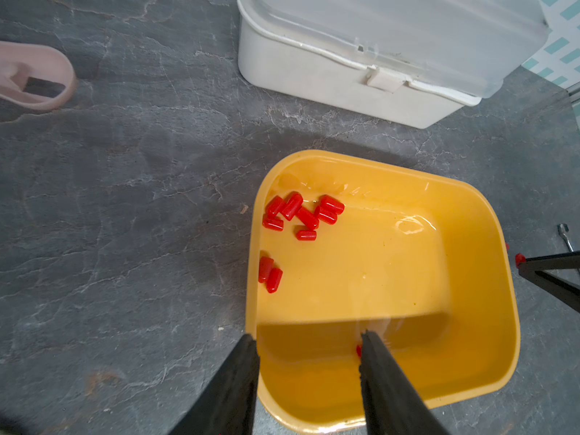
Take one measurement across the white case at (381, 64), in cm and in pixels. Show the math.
Actual size ≈ 25.8 cm
Endpoints: (238, 64), (520, 64)
Apparent size = 520 - 238 = 282 px
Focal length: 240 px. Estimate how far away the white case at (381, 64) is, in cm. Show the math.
Distance = focal length × actual size / apparent size = 240 × 25.8 / 282 = 22.0 cm
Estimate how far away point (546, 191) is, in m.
0.42
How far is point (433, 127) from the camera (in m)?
0.34
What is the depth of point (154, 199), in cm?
18.6
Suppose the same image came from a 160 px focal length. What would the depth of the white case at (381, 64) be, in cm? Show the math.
Distance = focal length × actual size / apparent size = 160 × 25.8 / 282 = 14.6 cm
